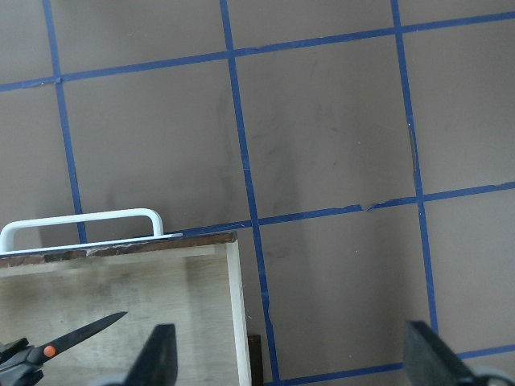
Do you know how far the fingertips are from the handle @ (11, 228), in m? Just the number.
0.356
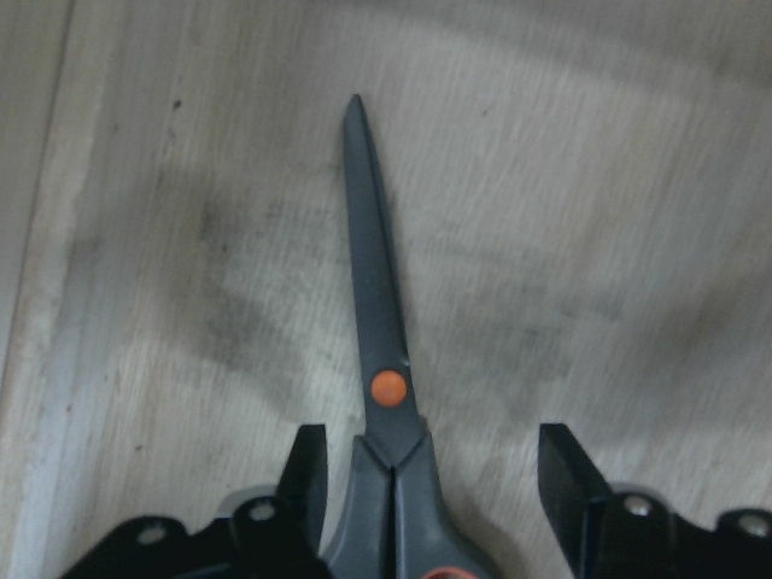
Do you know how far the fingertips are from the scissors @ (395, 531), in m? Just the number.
0.017
